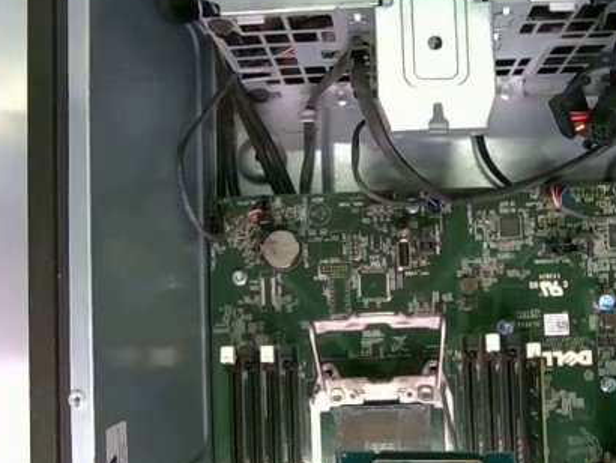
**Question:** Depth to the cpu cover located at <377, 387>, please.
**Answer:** The z-distance from the camera to the cpu cover located at <377, 387> is 303 mm.

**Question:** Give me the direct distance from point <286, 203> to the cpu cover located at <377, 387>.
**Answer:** From point <286, 203> to the cpu cover located at <377, 387> it is 110 mm.

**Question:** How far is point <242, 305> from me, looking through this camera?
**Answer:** The estimated depth of point <242, 305> from the camera is 325 mm.

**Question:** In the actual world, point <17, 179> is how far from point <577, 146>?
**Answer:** The Euclidean distance from point <17, 179> to point <577, 146> measures 327 mm.

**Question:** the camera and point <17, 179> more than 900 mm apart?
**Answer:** no

